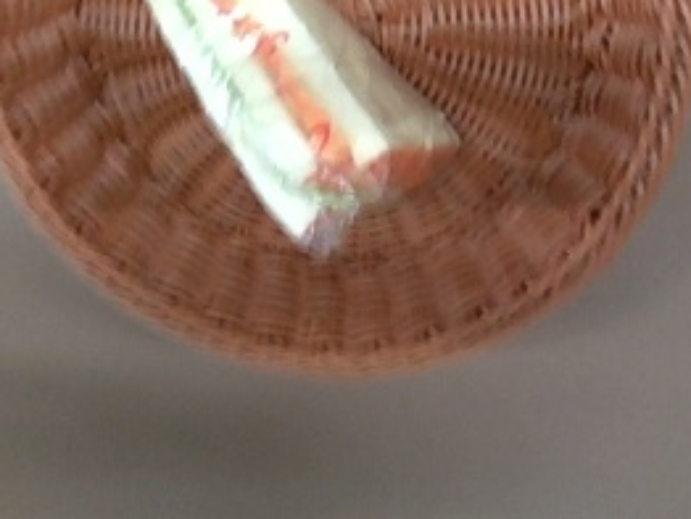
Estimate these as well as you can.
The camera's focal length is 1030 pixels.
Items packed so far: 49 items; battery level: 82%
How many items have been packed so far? So far, 49 items have been packed.
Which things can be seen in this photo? A woven basket, a wrapped item with white and orange-red colouring, and a plain grey surface.
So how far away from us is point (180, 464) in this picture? Roughly 54.7 centimeters
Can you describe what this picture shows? It is a slightly blurry view looking down at a round woven container on a grey surface, with a shiny wrapped package lying in it.
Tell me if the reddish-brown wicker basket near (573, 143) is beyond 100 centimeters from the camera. Nope
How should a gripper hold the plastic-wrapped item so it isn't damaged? Gently, without squeezing hard
